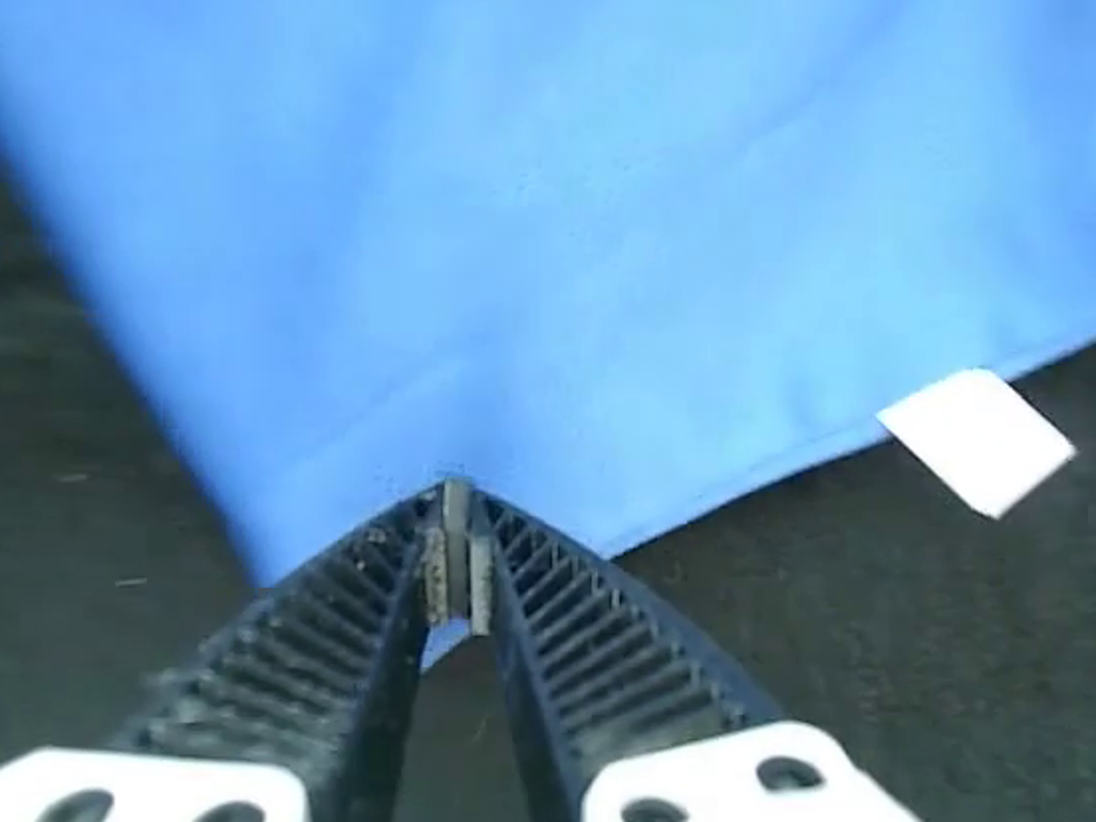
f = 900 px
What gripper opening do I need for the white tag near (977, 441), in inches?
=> ~0.7 in
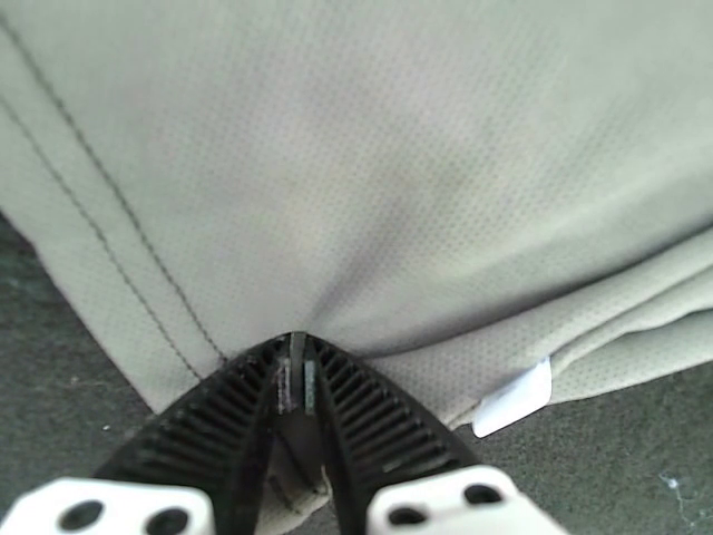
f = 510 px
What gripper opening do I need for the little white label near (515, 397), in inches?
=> ~0.5 in
